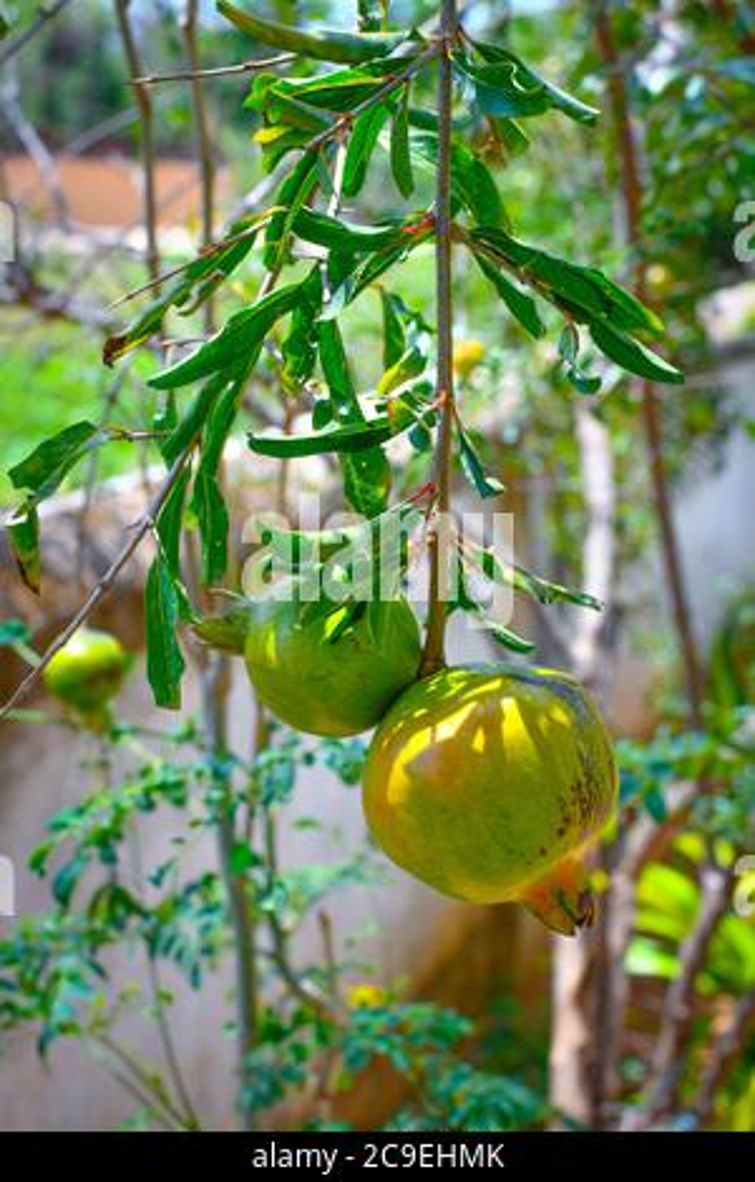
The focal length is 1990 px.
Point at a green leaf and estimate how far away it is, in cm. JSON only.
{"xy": [162, 635], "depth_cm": 66.8}
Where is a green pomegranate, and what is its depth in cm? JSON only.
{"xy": [494, 788], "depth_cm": 61.9}
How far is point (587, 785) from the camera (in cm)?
63.5
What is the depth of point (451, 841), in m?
0.623
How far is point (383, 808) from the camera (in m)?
0.637
